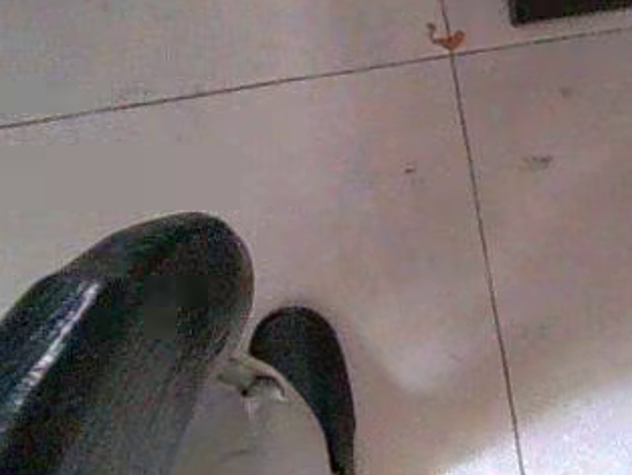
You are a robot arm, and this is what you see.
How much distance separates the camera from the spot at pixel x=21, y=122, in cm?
61.9 cm
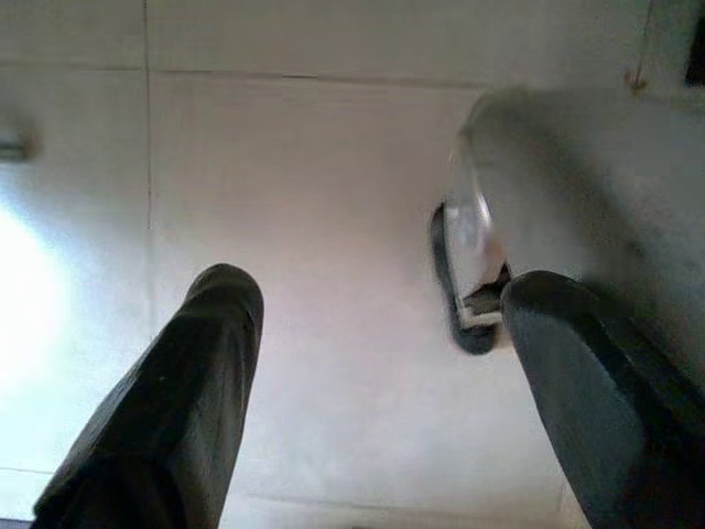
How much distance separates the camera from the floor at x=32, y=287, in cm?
55.6 cm
